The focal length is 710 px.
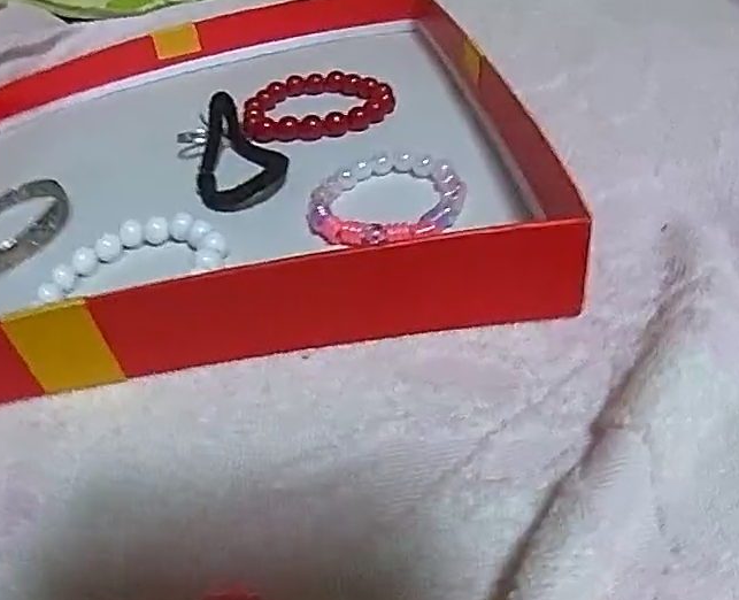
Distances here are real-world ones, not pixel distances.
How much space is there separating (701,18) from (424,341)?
388mm

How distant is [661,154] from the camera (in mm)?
264

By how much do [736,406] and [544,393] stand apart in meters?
0.05

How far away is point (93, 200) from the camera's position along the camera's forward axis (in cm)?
26.7

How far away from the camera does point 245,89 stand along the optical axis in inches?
13.16

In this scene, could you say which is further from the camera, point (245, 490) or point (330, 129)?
point (330, 129)

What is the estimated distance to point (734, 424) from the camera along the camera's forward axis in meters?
0.15

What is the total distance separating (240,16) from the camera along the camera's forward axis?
0.38 m

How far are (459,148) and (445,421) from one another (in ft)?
0.43

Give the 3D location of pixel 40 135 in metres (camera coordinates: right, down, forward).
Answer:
(-0.172, -0.098, 0.349)

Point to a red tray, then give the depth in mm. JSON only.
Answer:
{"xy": [285, 332], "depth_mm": 179}

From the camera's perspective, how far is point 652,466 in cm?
14.0

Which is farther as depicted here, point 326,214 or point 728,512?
point 326,214

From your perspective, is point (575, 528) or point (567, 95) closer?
point (575, 528)

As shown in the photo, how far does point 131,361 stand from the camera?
0.587 ft

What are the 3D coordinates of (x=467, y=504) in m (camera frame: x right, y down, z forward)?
(0.021, 0.041, 0.141)

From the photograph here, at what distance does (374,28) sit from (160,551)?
0.33 meters

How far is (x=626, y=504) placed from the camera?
13.4cm
